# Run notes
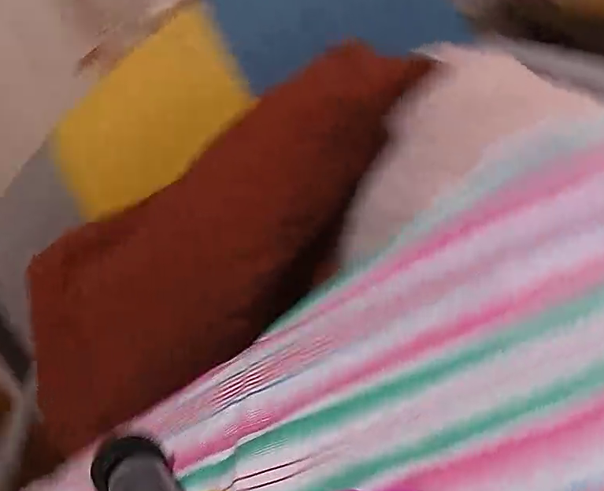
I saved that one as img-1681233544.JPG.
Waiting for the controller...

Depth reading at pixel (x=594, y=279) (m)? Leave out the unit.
0.216

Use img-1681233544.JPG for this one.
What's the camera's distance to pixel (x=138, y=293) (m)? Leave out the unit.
0.459

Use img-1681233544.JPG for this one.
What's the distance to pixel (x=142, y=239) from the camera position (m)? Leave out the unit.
0.475

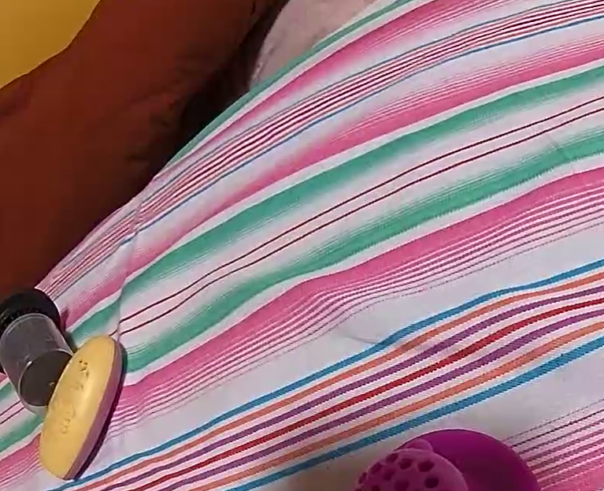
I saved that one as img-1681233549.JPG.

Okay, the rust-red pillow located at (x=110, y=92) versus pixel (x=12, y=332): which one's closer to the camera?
pixel (x=12, y=332)

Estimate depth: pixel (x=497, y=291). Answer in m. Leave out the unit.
0.150

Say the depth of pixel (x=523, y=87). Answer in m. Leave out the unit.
0.205

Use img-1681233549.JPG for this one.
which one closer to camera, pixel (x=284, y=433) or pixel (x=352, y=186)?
pixel (x=284, y=433)

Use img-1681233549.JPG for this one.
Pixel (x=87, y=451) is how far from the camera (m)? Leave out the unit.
0.209

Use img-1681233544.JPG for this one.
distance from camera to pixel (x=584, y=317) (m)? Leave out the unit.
0.201

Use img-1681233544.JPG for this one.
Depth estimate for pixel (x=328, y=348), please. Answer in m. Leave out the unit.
0.300

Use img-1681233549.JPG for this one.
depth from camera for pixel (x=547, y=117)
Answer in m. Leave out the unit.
0.187

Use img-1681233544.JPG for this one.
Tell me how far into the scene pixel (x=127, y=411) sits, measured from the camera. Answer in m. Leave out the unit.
0.469

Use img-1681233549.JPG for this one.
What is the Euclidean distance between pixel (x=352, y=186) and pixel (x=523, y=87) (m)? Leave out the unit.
0.093

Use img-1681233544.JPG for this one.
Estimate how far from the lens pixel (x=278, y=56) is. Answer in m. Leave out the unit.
0.792

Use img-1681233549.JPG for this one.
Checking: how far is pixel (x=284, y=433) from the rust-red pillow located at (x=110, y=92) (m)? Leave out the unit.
0.349

